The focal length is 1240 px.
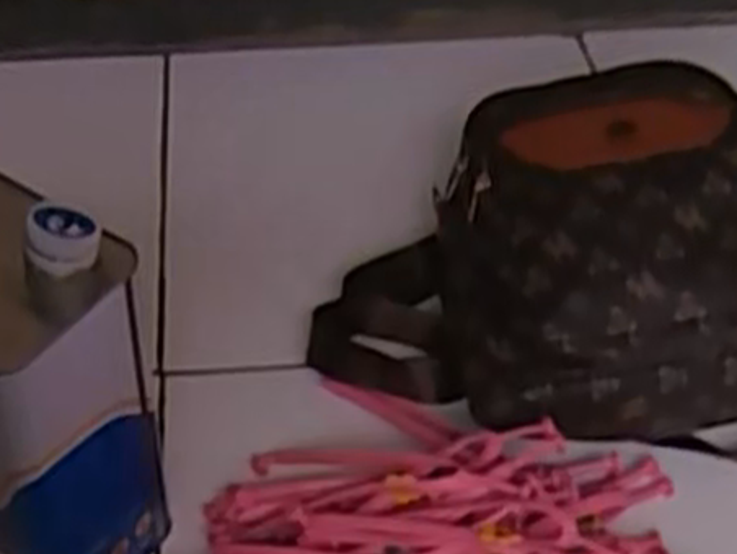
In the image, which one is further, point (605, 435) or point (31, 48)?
point (31, 48)

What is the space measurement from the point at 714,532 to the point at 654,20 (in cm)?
52.2

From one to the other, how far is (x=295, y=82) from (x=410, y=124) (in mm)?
115

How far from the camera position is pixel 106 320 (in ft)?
2.024

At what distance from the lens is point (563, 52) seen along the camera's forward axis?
114.7 centimetres

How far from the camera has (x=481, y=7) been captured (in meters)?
1.120

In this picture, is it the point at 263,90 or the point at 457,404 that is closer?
the point at 457,404

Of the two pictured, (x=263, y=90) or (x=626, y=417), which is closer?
(x=626, y=417)

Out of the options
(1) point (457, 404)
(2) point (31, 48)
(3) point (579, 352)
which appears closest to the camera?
(3) point (579, 352)

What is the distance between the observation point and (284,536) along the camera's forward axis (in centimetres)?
74.5

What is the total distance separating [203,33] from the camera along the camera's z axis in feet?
3.621

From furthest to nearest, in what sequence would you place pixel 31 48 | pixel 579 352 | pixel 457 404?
pixel 31 48 > pixel 457 404 > pixel 579 352

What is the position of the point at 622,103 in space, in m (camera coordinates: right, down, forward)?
(0.173, -0.119, 0.852)

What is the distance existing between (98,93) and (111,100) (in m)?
0.014

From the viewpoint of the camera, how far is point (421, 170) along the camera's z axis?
1.172m

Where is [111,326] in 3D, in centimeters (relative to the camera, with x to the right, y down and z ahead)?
(-13.0, 2.5, 62.4)

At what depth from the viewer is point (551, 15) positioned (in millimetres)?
1132

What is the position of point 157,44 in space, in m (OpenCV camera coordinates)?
(-0.191, -0.210, 1.100)

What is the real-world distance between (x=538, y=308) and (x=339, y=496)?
0.165 metres

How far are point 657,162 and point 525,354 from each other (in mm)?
151

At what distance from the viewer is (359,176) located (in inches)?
45.78

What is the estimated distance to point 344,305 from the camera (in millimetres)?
904

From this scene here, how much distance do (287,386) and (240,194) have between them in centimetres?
34.2
